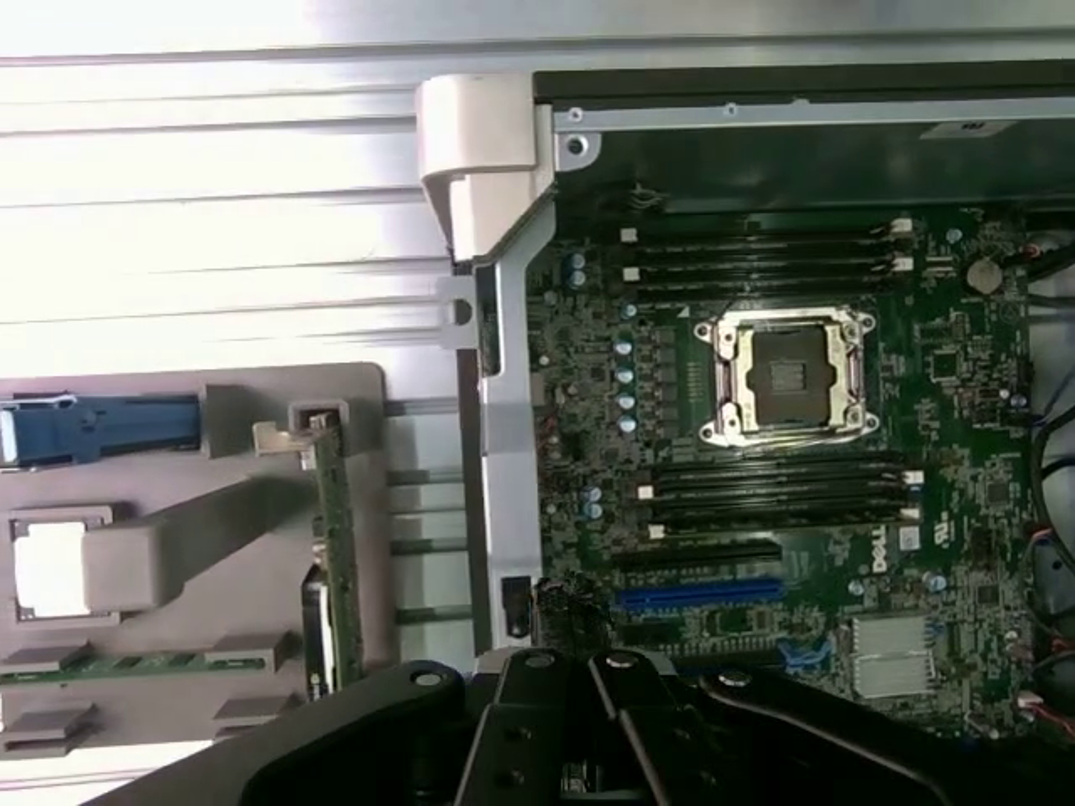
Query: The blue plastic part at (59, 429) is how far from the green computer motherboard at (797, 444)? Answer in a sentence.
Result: Measured point to point, the green computer motherboard at (797, 444) and the blue plastic part at (59, 429) are 33.7 cm apart.
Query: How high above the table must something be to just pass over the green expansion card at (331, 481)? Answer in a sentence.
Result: The top of the green expansion card at (331, 481) is 7.8 cm above the table.
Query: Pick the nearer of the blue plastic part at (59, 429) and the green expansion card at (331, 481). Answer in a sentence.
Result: For the blue plastic part at (59, 429) versus the green expansion card at (331, 481), closer to the camera is the blue plastic part.
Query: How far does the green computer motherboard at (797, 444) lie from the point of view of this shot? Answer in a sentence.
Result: In camera coordinates, the green computer motherboard at (797, 444) has a depth of 36.4 cm.
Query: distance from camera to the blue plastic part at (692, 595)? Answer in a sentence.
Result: Looking through the camera, the blue plastic part at (692, 595) is about 36.4 cm away.
